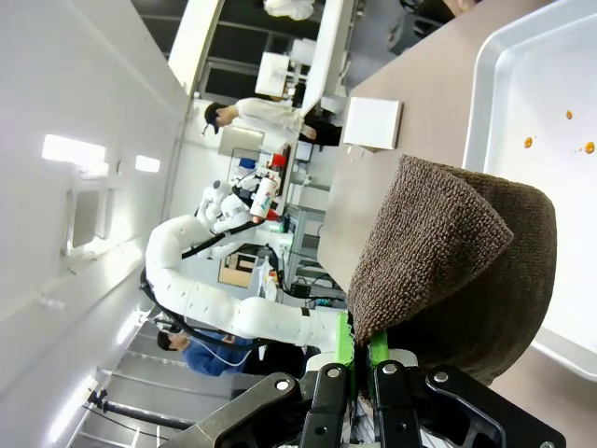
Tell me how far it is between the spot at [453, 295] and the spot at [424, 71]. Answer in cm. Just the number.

59.4

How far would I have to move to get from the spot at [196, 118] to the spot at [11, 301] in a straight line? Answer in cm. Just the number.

466.6

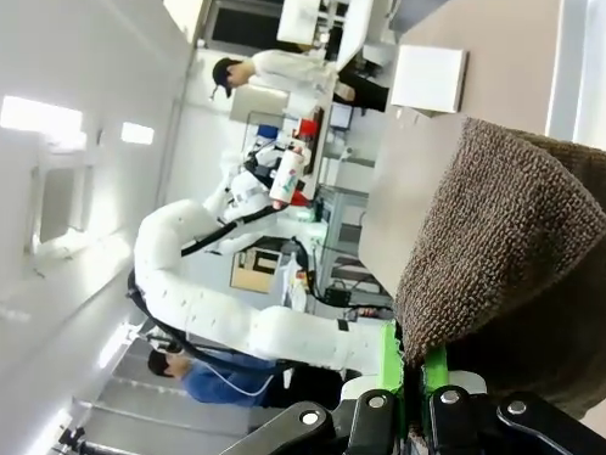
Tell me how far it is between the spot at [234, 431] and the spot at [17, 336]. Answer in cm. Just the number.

235.3

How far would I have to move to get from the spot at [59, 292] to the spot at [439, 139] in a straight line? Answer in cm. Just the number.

320.6

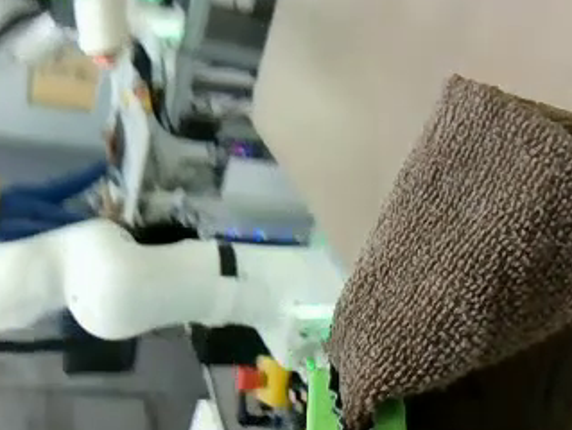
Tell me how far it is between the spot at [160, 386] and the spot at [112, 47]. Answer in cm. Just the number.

348.9

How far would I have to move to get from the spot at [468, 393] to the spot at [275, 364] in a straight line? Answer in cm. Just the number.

87.2

